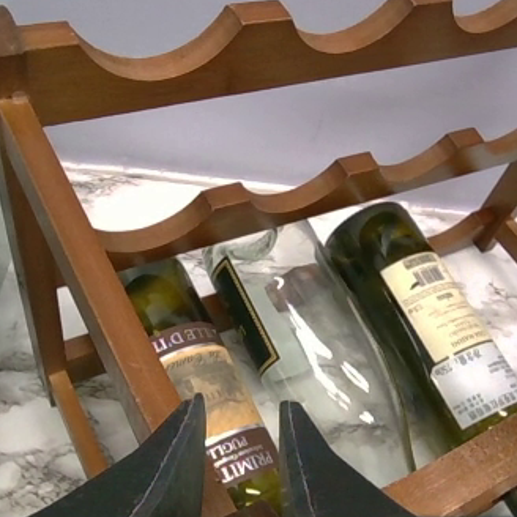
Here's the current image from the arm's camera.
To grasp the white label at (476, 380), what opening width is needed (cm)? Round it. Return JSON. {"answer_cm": 5}
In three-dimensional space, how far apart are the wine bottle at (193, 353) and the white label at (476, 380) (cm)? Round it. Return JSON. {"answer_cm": 19}
